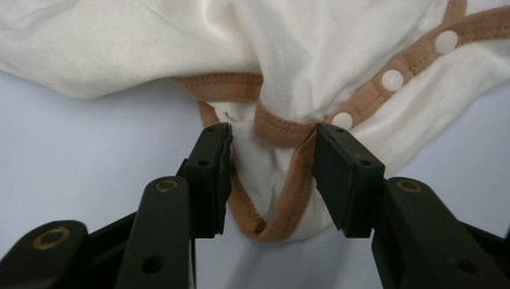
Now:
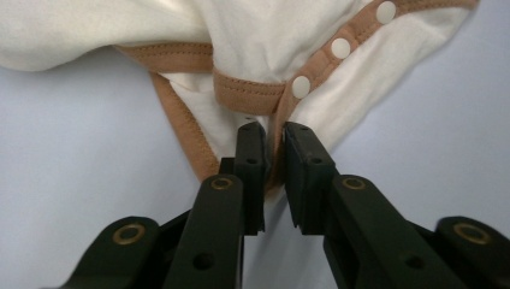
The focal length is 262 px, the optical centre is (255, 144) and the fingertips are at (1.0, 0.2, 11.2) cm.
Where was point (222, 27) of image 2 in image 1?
[274, 65]
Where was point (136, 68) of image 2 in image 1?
[187, 96]
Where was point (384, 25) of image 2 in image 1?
[443, 56]
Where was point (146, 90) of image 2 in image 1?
[193, 117]
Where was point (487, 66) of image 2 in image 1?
out of view
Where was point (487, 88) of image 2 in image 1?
out of view
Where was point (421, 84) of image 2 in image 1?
[483, 120]
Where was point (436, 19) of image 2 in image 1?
[505, 50]
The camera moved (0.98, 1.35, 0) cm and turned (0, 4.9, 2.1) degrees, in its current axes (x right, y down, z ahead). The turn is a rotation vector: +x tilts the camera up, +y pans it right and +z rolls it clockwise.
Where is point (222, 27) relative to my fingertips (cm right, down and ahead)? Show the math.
In image 1: (274, 65)
Lens distortion: small
Corrected for the turn = (274, 65) rotated by (0, -4.9, -2.1) degrees = (249, 65)
Parallax in y = 65 - 27 = 38 px
Pixels from centre = 65 - 144 = -79 px
Depth = (focal length * move down - pixels from centre * move ahead) / parallax = (262 * 1.35 - (-79) * 0) / 38 = (353.7 - 0) / 38 = 353.7 / 38 = 9.3 cm
Right of the camera = (x - centre x) * depth / focal length = (222 - 255) * 9.3 / 262 = -1.2 cm
Down from the camera = (y - centre y) * depth / focal length = (27 - 144) * 9.3 / 262 = -4.2 cm
From the fingertips = (right, down, depth) - fingertips = (-1.2, -4.2, 9.3) - (1.0, 0.2, 11.2) = (-2.2, -4.4, -1.9) cm
Is that point where the fingertips would close? no
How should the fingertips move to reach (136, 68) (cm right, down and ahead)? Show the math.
In image 1: (187, 96)
Lens distortion: small
Corrected for the turn = (187, 96) rotated by (0, -4.9, -2.1) degrees = (161, 98)
Parallax in y = 98 - 68 = 30 px
Pixels from centre = 98 - 144 = -46 px
Depth = (focal length * move down - pixels from centre * move ahead) / parallax = (262 * 1.35 - (-46) * 0) / 30 = (353.7 - 0) / 30 = 353.7 / 30 = 11.8 cm
Right of the camera = (x - centre x) * depth / focal length = (136 - 255) * 11.8 / 262 = -5.4 cm
Down from the camera = (y - centre y) * depth / focal length = (68 - 144) * 11.8 / 262 = -3.4 cm
From the fingertips = (right, down, depth) - fingertips = (-5.4, -3.4, 11.8) - (1.0, 0.2, 11.2) = (-6.4, -3.6, 0.6) cm
Is that point where the fingertips would close? no
